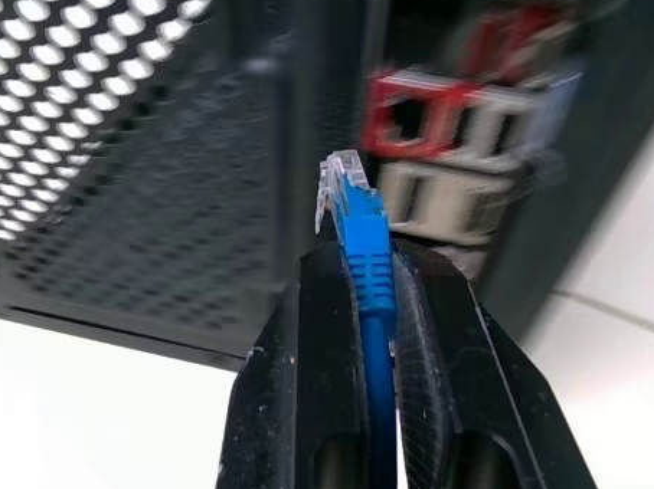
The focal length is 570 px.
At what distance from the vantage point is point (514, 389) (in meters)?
0.066

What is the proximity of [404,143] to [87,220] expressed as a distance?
0.095 meters

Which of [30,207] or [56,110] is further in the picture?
[30,207]

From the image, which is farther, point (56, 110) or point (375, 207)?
point (56, 110)

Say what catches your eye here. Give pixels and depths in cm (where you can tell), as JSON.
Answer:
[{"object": "blue ethernet cable", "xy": [368, 281]}, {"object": "port", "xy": [417, 121], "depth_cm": 12.1}]

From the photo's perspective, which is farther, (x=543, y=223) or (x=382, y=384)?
(x=543, y=223)

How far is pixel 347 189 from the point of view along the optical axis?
105 mm

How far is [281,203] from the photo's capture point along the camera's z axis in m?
0.145

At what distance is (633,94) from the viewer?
0.355 feet

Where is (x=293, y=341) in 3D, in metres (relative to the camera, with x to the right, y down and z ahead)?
(-0.004, 0.011, 0.067)

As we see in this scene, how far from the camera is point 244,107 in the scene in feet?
0.405

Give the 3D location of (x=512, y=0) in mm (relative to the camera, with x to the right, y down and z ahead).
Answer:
(33, -44, 100)

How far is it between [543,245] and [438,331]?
81 mm

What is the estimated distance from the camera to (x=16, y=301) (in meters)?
0.200

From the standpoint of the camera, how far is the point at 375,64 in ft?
0.368

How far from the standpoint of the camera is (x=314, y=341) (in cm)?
6.7

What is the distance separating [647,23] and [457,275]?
61mm

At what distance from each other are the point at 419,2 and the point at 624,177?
0.194 feet
